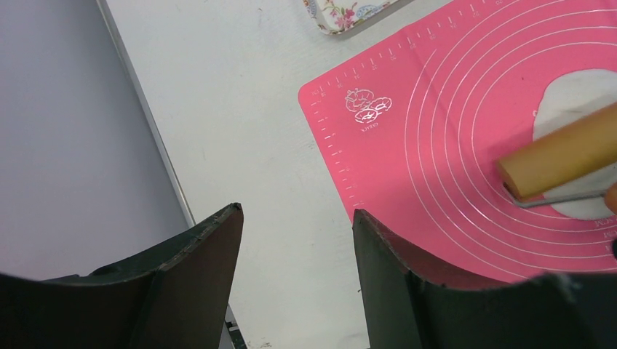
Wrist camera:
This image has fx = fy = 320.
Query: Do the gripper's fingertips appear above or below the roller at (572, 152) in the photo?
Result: In the photo, the gripper's fingertips are below the roller at (572, 152).
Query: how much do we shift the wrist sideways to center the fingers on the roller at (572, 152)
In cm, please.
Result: 20.3 cm right to line up with the roller at (572, 152).
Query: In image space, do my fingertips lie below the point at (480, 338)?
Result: No.
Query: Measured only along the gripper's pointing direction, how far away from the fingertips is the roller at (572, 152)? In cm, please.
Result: 8.3 cm along the approach axis.
